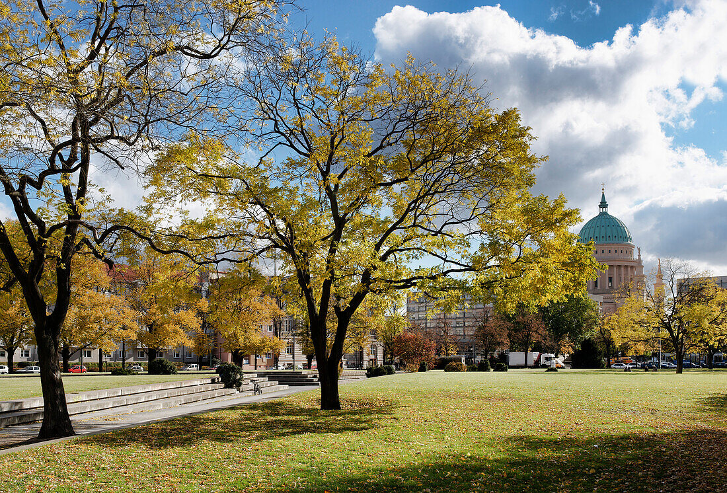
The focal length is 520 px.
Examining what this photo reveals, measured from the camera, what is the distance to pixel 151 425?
13664mm

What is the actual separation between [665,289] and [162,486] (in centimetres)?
5396

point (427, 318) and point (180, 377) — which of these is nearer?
point (427, 318)

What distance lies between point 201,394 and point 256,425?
10.4 meters

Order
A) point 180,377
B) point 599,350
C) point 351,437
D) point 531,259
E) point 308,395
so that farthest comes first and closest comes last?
point 599,350 → point 180,377 → point 308,395 → point 531,259 → point 351,437

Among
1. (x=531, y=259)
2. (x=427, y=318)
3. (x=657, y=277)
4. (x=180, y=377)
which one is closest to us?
(x=531, y=259)

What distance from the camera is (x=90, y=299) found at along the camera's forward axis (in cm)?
3884

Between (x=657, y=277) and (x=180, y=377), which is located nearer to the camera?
(x=180, y=377)

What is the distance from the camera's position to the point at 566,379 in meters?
32.9

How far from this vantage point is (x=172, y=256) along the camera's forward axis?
15047 mm

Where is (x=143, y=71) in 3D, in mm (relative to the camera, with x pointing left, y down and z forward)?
(4936, -3927, 11773)

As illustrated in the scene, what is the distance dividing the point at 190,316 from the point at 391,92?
34133 millimetres

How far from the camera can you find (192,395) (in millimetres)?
22781

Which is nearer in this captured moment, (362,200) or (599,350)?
(362,200)

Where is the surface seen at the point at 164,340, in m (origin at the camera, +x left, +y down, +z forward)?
(16.41, 7.75, 43.16)

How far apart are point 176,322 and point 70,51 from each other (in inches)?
1431

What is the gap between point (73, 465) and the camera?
29.3ft

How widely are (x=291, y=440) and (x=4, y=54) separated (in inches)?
364

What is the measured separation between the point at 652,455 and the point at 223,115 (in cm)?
1153

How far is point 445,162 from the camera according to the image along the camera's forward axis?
15789 mm

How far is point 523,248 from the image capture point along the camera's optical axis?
48.7 ft

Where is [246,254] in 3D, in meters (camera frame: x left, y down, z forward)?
(3.61, 0.24, 16.22)

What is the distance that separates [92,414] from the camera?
17.6m
